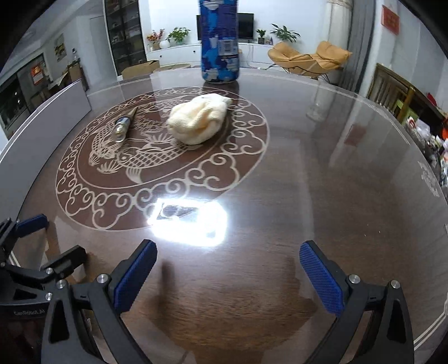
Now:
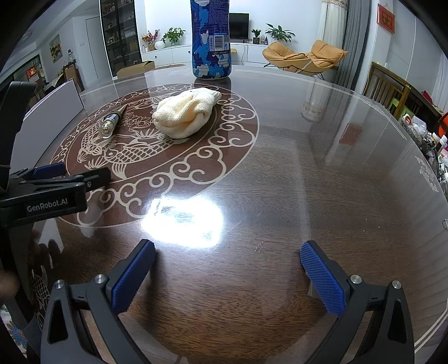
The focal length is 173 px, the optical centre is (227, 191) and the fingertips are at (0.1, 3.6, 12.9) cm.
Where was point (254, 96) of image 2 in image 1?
[262, 101]
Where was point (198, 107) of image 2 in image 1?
[212, 115]
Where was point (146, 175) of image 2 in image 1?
[161, 180]
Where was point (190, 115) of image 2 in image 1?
[204, 122]
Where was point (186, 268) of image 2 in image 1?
[203, 269]
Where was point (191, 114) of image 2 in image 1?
[205, 122]
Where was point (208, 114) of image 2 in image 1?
[221, 121]
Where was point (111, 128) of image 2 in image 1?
[123, 132]
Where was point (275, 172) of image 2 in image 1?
[282, 178]
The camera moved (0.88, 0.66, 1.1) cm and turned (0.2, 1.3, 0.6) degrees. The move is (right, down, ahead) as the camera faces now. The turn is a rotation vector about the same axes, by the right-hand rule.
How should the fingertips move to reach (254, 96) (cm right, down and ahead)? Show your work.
In image 1: (262, 101)
Lens distortion: too large to triangulate
Depth by eye ≈ 27.7 cm
Right of the camera ≈ 4.8 cm
Down from the camera ≈ -17.3 cm
Offset = (right, down, depth) − fingertips = (4.8, -17.3, 27.7) − (0.1, 3.6, 12.9) = (4.7, -20.9, 14.8) cm
Would closing now pinch that exact spot? no
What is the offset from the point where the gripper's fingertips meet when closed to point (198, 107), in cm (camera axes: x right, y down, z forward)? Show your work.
In image 1: (212, 115)
Lens distortion: small
Corrected for the turn = (212, 115) rotated by (-0.2, -1.3, -0.6) degrees = (207, 116)
Parallax in x = 207 − 198 = 9 px, too small to triangulate
Depth by eye ≈ 17.9 cm
Right of the camera ≈ -3.3 cm
Down from the camera ≈ -9.6 cm
Offset = (right, down, depth) − fingertips = (-3.3, -9.6, 17.9) − (0.1, 3.6, 12.9) = (-3.4, -13.2, 5.0) cm
Would closing now pinch that exact spot? no
